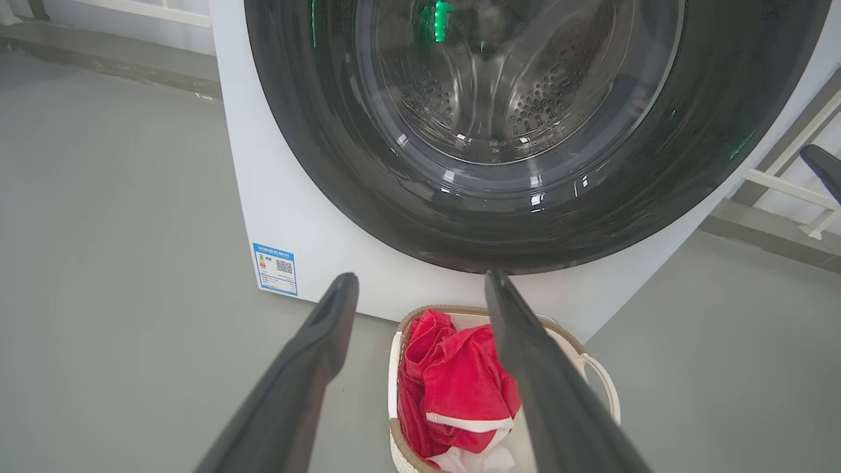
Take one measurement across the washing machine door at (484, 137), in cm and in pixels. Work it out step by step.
Physical span ≈ 50.1 cm
Endpoints: (283, 137), (763, 137)
Apparent span = 763 − 283 = 480 px
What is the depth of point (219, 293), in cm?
62.4
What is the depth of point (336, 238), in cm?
50.9
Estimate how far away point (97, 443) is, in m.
0.411
